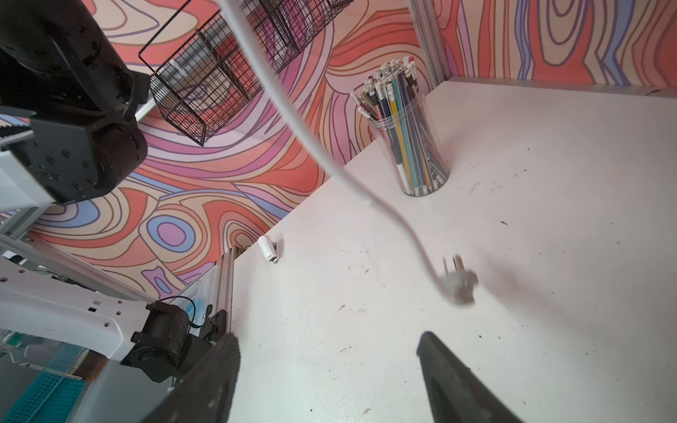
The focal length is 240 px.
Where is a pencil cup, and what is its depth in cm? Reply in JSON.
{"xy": [407, 133], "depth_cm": 33.8}
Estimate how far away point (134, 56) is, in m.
0.451
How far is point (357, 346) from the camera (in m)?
0.309
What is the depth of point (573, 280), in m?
0.229
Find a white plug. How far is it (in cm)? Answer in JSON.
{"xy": [269, 247], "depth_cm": 52.3}
